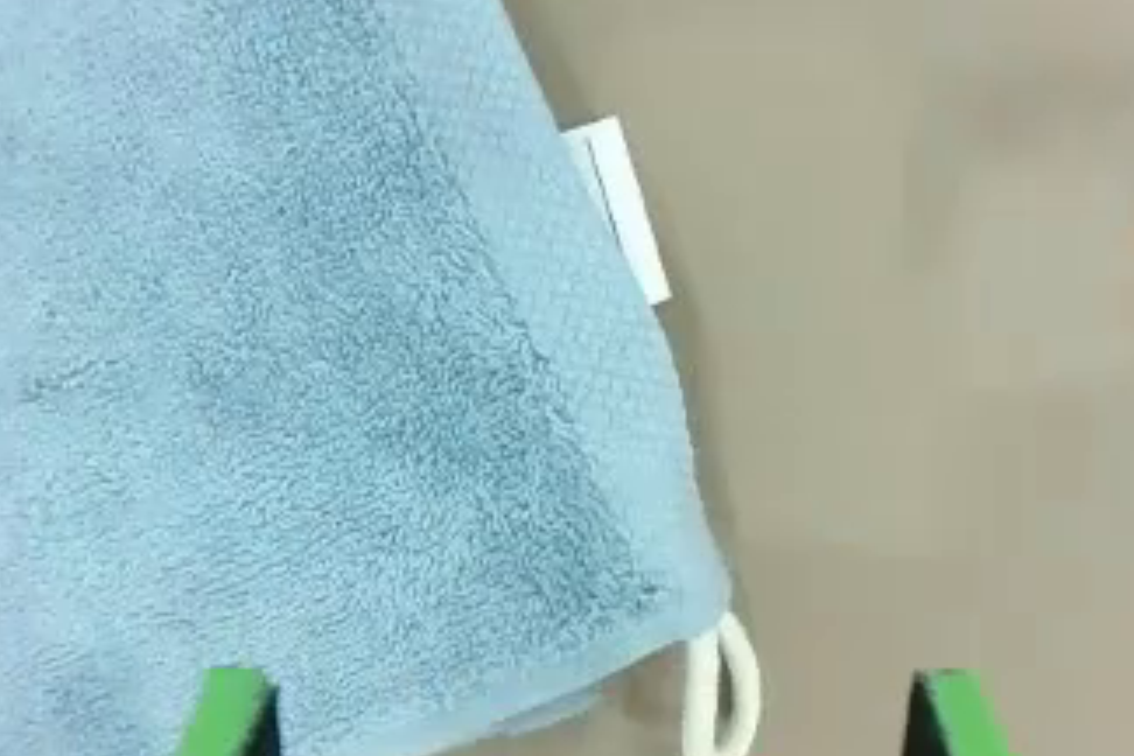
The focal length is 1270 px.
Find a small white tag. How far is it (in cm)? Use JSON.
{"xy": [600, 148], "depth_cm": 19.5}
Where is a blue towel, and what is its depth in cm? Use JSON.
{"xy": [71, 288], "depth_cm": 19.2}
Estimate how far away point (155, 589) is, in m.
0.203
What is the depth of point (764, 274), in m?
0.202
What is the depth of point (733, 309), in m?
0.202
